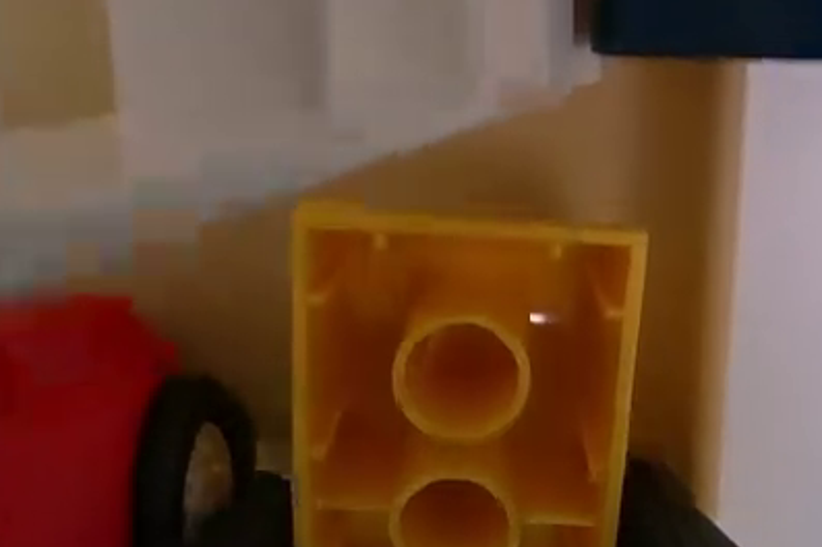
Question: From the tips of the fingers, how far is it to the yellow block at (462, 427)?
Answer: 2.3 cm

